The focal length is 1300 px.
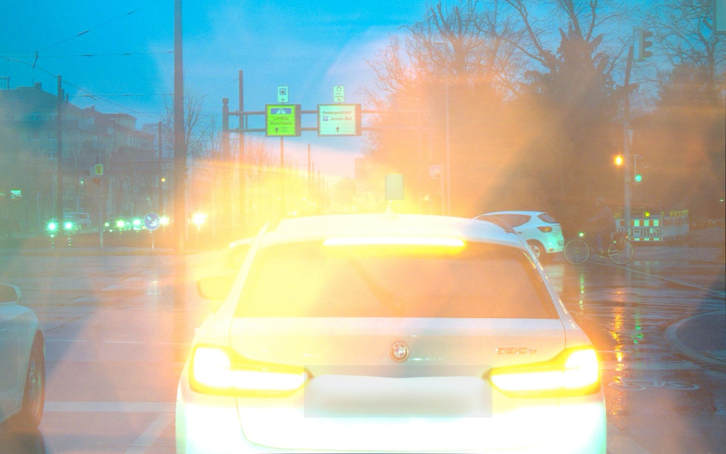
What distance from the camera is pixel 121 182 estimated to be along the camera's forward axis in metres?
48.9

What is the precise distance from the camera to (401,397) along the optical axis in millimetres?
4847

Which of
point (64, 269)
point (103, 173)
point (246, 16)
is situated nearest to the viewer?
point (64, 269)

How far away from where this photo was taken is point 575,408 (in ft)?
16.1

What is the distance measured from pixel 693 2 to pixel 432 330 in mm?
12599

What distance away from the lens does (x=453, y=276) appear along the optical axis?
4.90 m

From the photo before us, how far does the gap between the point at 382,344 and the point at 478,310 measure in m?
0.39

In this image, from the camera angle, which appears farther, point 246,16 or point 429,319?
point 246,16

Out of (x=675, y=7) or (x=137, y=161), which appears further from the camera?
(x=137, y=161)

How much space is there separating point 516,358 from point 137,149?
45019 millimetres

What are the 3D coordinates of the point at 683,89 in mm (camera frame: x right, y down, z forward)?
(4125, -1681, 16528)

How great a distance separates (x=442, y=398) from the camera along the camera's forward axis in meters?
4.86

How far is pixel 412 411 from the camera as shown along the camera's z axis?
486cm

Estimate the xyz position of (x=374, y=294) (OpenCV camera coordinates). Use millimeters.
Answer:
(54, 273, 4913)

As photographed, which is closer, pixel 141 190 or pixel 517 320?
pixel 517 320

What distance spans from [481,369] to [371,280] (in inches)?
20.8

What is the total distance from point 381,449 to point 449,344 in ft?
1.52

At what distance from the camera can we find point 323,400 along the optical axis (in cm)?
486

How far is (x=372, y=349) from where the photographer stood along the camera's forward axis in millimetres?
4866

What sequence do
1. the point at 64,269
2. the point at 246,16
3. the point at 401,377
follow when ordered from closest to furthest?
the point at 401,377 < the point at 64,269 < the point at 246,16

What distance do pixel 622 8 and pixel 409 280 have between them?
1244 cm

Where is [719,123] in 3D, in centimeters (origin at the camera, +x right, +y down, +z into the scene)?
(457, -125, 1650)

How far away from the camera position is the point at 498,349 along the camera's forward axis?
191 inches
